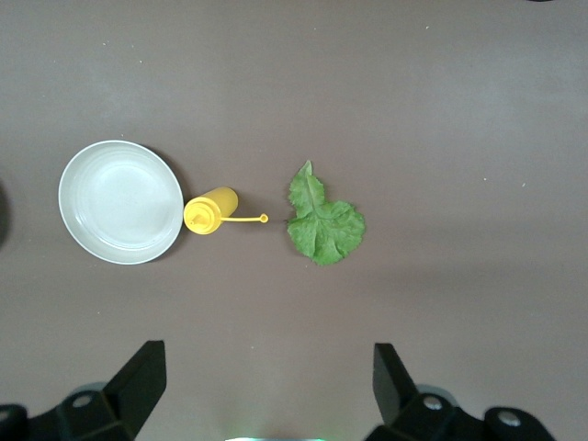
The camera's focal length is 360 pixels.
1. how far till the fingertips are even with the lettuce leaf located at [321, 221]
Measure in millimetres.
About 414 millimetres, forward only.
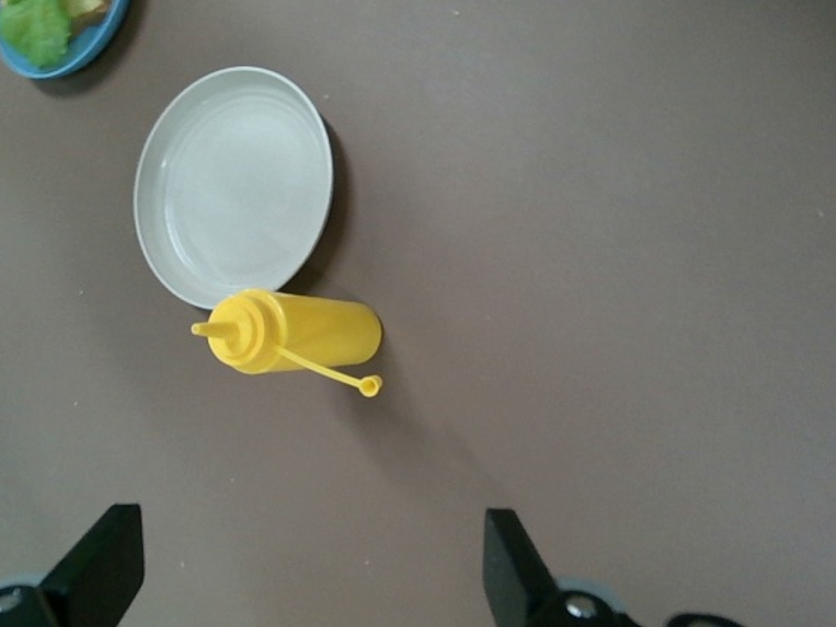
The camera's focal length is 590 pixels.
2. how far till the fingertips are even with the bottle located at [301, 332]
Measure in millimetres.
About 167 millimetres, forward only.
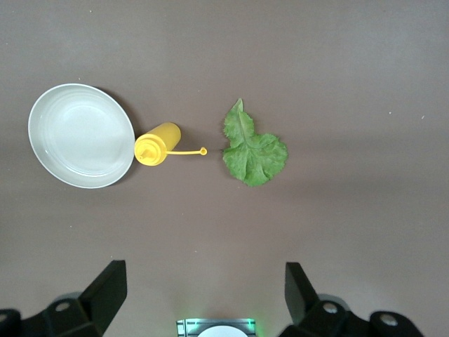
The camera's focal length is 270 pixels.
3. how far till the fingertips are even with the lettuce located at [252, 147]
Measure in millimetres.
About 364 millimetres, forward only.
